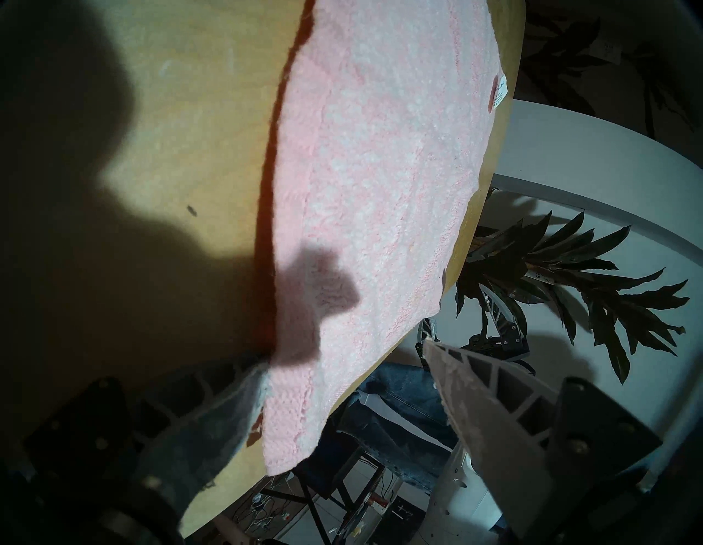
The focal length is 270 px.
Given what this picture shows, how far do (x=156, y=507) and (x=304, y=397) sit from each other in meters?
0.07

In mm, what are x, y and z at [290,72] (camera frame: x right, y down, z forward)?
(-16, -59, 73)

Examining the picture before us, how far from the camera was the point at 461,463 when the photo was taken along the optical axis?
363mm

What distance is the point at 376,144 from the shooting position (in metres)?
0.12

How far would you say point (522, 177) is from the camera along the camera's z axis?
0.65m

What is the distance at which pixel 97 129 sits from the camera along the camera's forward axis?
4.2cm

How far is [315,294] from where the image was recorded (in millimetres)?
118

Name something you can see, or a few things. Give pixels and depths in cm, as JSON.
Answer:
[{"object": "pink towel", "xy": [372, 152], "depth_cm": 11.7}]

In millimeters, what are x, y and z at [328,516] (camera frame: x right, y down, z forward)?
(-173, 2382, 2235)

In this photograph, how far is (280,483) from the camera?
1867mm

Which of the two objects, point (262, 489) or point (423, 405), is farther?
point (262, 489)

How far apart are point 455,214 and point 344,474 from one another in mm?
1372

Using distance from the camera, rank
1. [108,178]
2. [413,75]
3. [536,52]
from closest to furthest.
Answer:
[108,178]
[413,75]
[536,52]

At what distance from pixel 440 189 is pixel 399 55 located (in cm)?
12.7

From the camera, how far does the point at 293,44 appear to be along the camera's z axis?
7.0cm

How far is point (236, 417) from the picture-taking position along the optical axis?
3.02 inches

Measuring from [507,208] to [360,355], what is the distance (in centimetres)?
124.4
